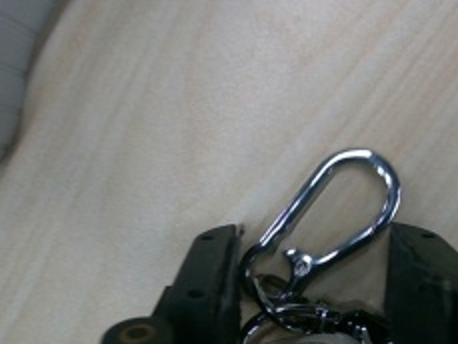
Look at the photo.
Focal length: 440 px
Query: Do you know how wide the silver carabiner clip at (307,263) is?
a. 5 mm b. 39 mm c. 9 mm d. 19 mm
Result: d
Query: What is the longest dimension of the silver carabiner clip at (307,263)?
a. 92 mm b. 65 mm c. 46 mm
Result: c
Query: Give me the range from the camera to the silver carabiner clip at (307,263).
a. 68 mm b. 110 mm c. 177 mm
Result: b
